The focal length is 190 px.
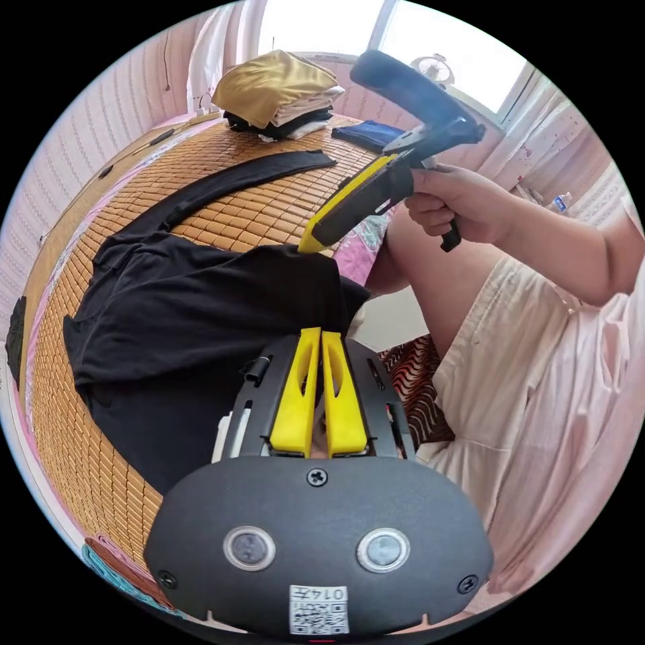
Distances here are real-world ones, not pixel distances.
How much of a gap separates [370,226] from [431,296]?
212 mm

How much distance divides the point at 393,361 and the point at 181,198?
72.5 cm

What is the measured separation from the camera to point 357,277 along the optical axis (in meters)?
0.361

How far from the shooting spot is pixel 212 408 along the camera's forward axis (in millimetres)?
234

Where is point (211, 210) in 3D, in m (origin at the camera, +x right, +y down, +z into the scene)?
(-0.260, -0.272, 0.340)

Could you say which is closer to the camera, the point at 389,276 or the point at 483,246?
the point at 483,246

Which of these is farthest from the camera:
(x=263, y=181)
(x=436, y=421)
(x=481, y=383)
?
(x=263, y=181)

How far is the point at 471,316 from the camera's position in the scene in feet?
0.766

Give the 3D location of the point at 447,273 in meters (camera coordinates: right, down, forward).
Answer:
(0.212, -0.096, 0.279)

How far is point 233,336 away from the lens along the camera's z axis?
250 mm

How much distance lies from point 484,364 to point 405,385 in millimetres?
186

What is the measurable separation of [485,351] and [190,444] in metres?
0.454

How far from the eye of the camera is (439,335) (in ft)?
1.026

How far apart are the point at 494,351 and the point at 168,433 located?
0.499 meters

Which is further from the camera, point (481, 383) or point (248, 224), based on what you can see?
point (248, 224)

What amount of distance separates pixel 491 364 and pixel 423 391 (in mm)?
143

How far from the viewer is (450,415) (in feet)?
0.833

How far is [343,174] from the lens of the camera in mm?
427

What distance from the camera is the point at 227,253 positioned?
0.298 metres

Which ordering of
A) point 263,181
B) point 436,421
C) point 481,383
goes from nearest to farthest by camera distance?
point 481,383
point 436,421
point 263,181

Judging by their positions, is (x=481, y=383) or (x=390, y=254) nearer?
(x=481, y=383)

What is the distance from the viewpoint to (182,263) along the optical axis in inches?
10.96

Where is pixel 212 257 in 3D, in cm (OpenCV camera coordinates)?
(-20.0, -12.7, 29.0)
